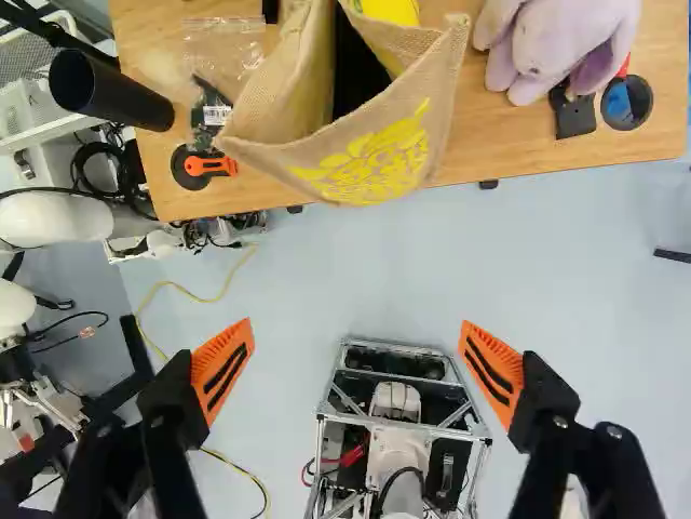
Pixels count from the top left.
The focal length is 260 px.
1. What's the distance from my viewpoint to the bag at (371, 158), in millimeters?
271 millimeters
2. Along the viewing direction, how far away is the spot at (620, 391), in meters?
1.277 meters
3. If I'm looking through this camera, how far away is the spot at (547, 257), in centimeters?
117.3 centimeters
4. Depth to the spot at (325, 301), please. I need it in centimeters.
133.3 centimeters
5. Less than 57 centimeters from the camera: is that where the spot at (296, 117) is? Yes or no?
yes
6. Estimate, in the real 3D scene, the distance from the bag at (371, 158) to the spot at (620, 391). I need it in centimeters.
183.6 centimeters
